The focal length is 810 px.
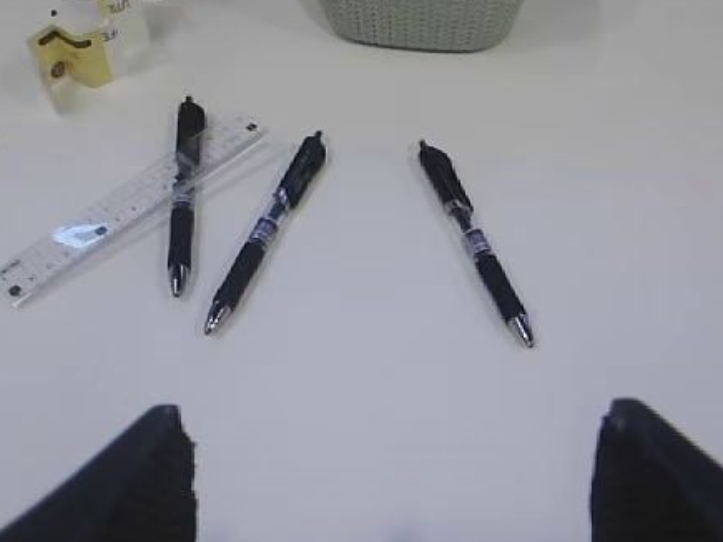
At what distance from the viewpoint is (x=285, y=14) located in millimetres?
556

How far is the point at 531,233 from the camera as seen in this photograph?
1.434 feet

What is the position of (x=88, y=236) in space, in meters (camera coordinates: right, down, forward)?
(-0.140, -0.018, 0.429)

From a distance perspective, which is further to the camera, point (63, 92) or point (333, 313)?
point (63, 92)

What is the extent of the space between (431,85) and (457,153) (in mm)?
62

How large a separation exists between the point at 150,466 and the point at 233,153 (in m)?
0.371

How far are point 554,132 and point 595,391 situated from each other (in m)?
0.176

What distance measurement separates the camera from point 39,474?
0.356 meters

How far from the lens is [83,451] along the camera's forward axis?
0.362m

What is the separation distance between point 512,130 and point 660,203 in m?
0.097

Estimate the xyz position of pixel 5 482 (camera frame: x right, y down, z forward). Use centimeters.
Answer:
(-14.9, 8.9, 35.4)

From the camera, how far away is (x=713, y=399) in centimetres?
37.5

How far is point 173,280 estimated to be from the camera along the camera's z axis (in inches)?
16.09

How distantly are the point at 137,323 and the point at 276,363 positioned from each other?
72 millimetres

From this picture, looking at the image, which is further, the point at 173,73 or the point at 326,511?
the point at 173,73

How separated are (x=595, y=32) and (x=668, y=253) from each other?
0.191 meters

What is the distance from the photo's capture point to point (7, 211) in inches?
17.58

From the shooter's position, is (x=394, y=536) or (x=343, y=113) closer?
(x=394, y=536)

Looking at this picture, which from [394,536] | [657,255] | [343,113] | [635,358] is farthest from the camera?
[343,113]

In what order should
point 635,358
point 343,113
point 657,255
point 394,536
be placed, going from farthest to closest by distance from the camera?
1. point 343,113
2. point 657,255
3. point 635,358
4. point 394,536

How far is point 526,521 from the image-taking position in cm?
34.1

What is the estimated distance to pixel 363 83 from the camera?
0.513 m

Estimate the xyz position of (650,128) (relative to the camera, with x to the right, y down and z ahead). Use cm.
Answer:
(17.5, -8.6, 48.7)
